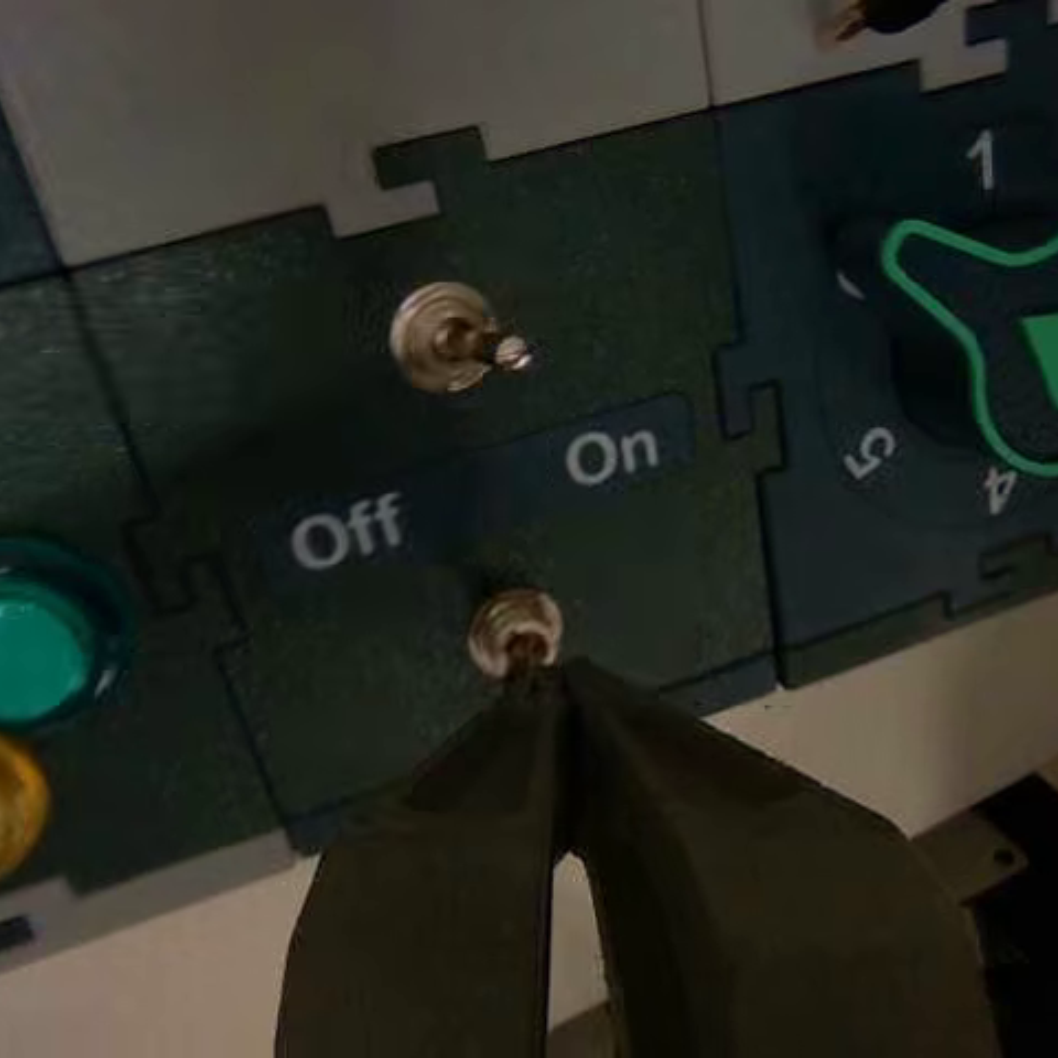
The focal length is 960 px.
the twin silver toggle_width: 0.017 metres
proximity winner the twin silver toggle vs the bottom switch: The twin silver toggle
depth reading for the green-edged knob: 0.153 metres
